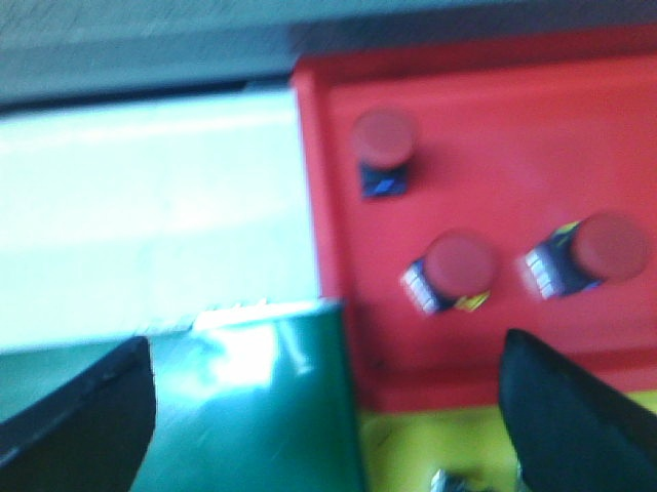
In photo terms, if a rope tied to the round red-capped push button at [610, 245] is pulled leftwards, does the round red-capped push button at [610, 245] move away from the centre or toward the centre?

Toward the centre.

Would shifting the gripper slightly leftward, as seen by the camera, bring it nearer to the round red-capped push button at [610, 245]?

No.

